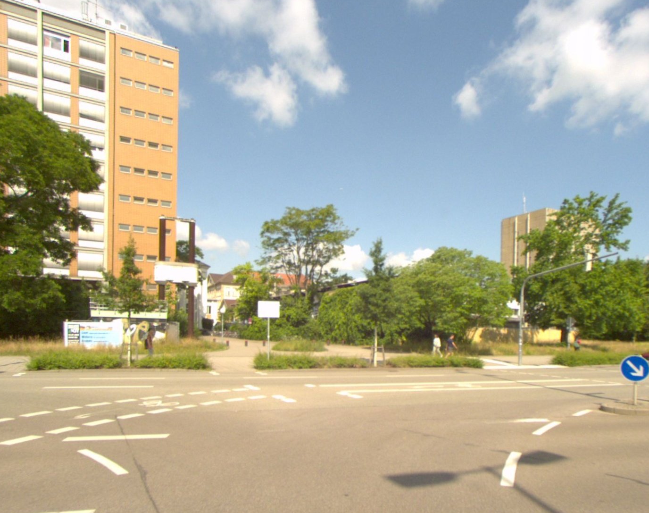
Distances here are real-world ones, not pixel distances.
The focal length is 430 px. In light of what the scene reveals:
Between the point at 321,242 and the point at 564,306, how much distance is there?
31880 millimetres

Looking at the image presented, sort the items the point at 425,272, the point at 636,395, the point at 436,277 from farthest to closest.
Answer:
the point at 425,272, the point at 436,277, the point at 636,395

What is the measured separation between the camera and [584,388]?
544 inches

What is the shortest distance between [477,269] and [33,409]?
26.9 meters

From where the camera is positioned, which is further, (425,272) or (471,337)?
(471,337)

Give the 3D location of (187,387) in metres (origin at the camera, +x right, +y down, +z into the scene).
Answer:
(-4.63, 4.41, 14.05)

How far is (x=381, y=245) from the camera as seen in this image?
74.9ft

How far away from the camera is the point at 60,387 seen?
13.6 meters

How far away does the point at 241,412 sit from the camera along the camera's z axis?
9143 mm

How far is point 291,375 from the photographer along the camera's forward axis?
61.6 ft

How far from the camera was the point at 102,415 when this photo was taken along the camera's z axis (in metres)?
8.72

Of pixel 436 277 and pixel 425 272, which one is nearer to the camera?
pixel 436 277

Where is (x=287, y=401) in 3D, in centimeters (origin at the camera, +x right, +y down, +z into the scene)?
(-99, 382, 1085)

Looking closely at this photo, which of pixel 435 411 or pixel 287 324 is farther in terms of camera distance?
pixel 287 324

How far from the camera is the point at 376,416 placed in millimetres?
8334

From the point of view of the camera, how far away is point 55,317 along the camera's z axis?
109 feet

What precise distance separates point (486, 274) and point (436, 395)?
19.1 metres

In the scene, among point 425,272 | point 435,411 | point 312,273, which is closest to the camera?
point 435,411

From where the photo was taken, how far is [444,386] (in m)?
14.0

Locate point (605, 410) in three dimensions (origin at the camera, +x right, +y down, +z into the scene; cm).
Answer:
(621, 336, 892)

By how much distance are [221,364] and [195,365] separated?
3.31 metres

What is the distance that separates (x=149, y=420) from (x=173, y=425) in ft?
2.35

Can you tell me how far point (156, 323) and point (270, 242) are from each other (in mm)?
23074
